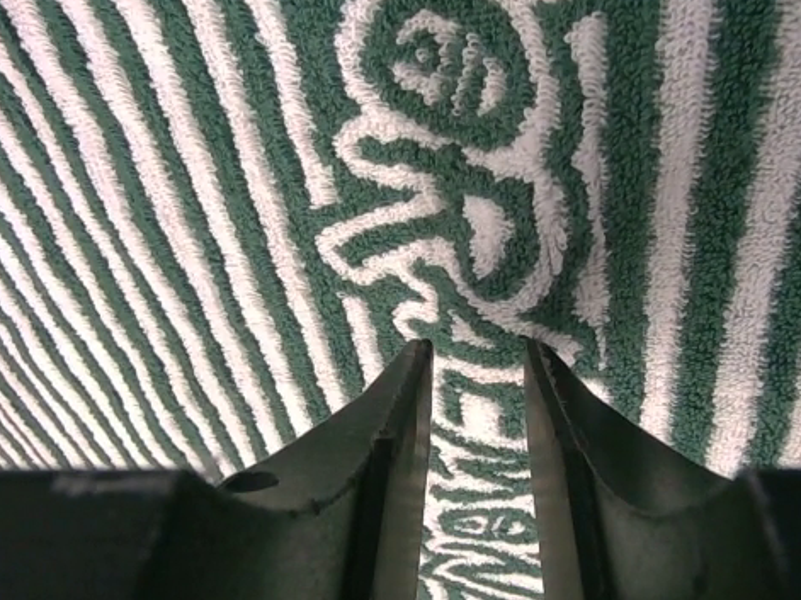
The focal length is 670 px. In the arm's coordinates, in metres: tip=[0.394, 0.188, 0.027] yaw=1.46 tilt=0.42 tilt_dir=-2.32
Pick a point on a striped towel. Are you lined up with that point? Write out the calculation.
Striped towel: at (286, 114)
Where the gripper would land: (495, 318)
Error right in the picture: about -0.046 m
Error up in the picture: about 0.046 m
Picture right, in the arm's axes = (cos(yaw), sin(yaw)) = (cos(1.46), sin(1.46)) = (0.111, 0.994)
Picture up, in the arm's axes = (-sin(yaw), cos(yaw)) = (-0.994, 0.111)
Move = error right * picture right + error up * picture up = -0.046 * (0.111, 0.994) + 0.046 * (-0.994, 0.111) = (-0.051, -0.041) m
Goal = tip + move = (0.394, 0.188) + (-0.051, -0.041) = (0.343, 0.147) m
Distance to move = sqrt((-0.051)^2 + (-0.041)^2) = 0.065 m
Lined up (within 0.02 m)? 0.065 >= 0.02, so no
